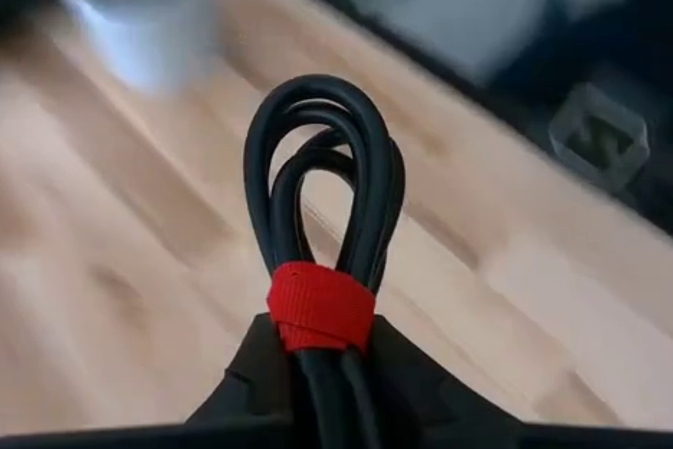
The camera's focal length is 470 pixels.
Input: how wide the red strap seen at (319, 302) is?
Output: 2.1 centimeters.
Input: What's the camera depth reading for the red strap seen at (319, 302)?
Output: 8.7 centimeters.
